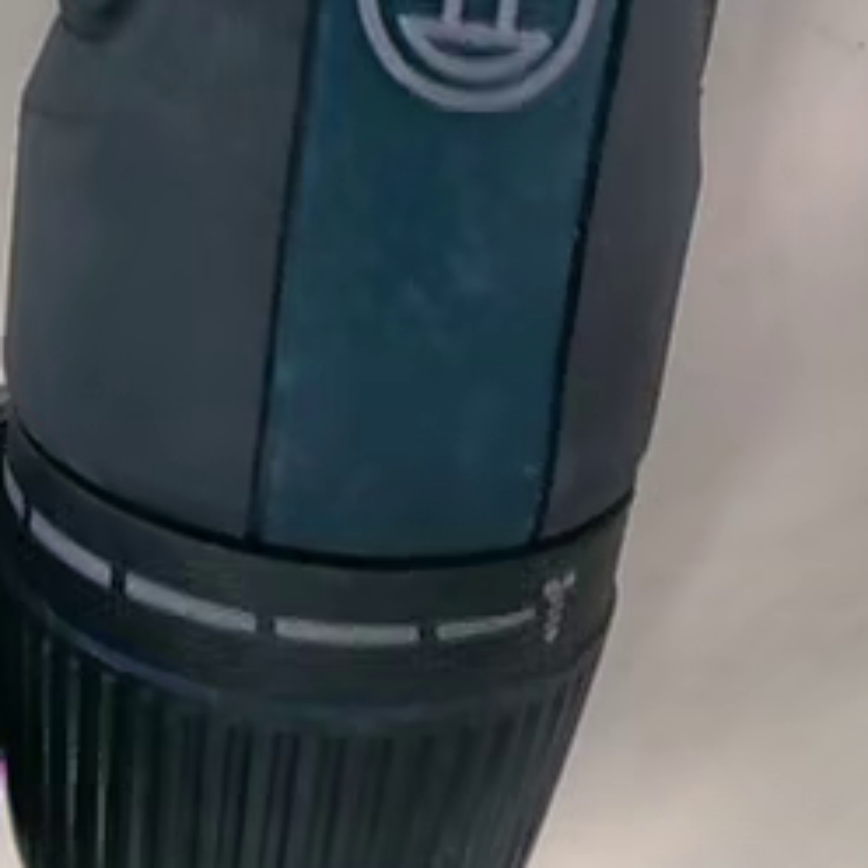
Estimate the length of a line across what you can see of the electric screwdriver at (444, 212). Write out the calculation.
True size ≈ 3.6 cm
Edges: (19, 167), (684, 238)
Size in the image = √((684 − 19)² + (238 − 167)²) = 669 px
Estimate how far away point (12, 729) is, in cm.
8.5
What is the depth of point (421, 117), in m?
0.065
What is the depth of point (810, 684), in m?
0.108
